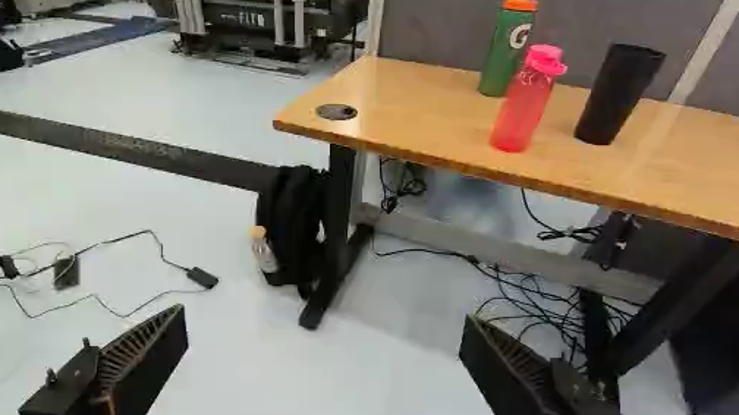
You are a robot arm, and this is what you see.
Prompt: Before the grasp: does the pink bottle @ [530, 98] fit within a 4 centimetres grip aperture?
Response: No

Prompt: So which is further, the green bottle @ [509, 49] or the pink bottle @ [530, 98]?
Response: The green bottle

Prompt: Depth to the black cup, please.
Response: 63.1 centimetres

